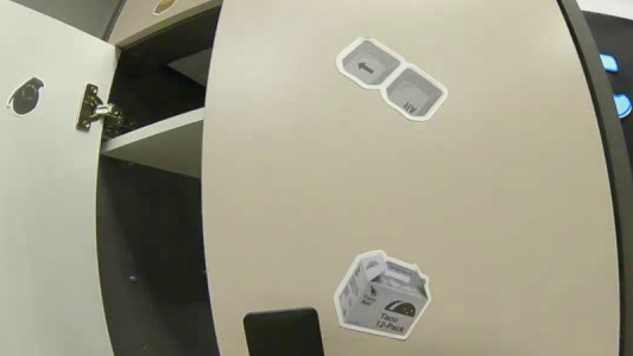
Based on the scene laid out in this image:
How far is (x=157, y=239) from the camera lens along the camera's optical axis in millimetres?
486

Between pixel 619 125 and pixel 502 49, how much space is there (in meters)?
0.11

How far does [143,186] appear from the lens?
18.78 inches

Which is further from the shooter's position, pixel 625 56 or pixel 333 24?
pixel 625 56

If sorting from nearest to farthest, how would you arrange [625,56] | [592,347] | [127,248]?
[592,347] → [127,248] → [625,56]

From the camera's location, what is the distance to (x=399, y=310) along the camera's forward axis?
22.1 cm

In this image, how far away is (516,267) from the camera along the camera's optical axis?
210mm

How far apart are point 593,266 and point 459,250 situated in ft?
0.31

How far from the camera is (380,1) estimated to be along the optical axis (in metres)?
0.28

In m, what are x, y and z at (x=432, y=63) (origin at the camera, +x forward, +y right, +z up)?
(0.257, 0.078, 0.097)

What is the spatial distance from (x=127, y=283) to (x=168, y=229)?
0.386 feet

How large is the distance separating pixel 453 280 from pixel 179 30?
43.7 centimetres

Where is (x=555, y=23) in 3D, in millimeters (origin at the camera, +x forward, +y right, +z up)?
(244, 178, 155)

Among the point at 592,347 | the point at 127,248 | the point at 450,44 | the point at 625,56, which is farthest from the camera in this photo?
the point at 625,56

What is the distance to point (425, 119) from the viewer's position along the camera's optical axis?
0.25 meters

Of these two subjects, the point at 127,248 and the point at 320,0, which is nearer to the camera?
the point at 320,0

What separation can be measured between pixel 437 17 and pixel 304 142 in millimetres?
153

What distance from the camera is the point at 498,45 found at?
0.25 m

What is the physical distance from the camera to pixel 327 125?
0.854 ft

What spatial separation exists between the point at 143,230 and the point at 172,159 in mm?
109

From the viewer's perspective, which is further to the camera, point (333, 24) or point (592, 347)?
point (333, 24)

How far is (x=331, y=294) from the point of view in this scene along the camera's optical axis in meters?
0.23

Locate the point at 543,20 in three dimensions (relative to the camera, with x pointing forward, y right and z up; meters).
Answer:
(0.248, 0.169, 0.156)
